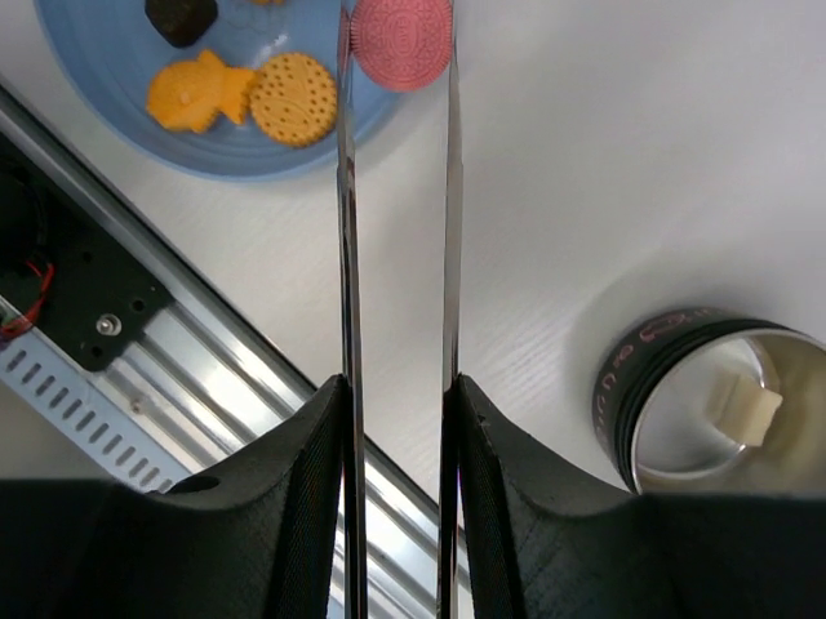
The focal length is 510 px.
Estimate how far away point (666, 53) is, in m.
0.27
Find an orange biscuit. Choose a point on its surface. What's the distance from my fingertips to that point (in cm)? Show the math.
Where the fingertips would meet: at (400, 382), depth ≈ 14.9 cm
Orange biscuit: at (293, 90), depth ≈ 26.1 cm
Ahead = object depth - fingertip depth = 26.1 - 14.9 = 11.2 cm
Right of the fingertips ≈ -5.8 cm
Down from the fingertips ≈ -13.6 cm
Distance = sqrt(ahead^2 + right^2 + down^2) = sqrt(11.2^2 + (-5.8)^2 + (-13.6)^2) = 18.5 cm
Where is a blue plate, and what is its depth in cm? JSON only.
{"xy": [110, 52], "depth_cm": 26.6}
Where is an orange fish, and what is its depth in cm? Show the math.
Position in the image: (196, 89)
Edge pixels: (153, 82), (248, 103)
Size in the image = sqrt((248 - 153)^2 + (103 - 82)^2) = 97 px
True size ≈ 5.1 cm
Distance from the camera = focal length * true size / size in the image = 510 * 5.1 / 97 = 26.8 cm
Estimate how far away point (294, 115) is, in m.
0.26
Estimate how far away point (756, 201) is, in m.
0.28
